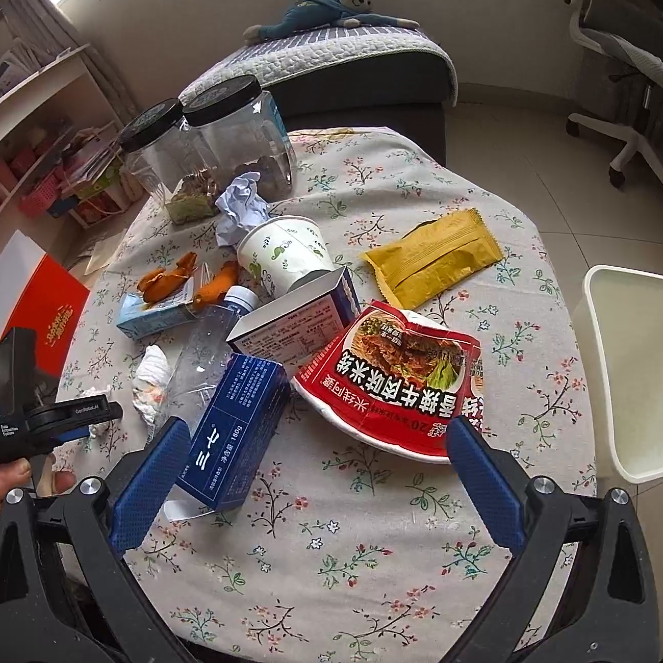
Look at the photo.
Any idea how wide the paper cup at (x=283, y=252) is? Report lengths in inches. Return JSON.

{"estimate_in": 2.8}

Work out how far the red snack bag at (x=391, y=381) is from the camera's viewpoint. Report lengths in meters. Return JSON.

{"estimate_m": 0.190}

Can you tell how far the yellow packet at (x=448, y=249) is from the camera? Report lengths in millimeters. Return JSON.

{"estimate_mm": 253}

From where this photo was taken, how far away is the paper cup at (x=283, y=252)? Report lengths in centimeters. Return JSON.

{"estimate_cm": 25.3}

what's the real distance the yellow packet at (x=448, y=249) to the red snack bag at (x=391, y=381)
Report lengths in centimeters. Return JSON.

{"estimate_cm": 13.8}

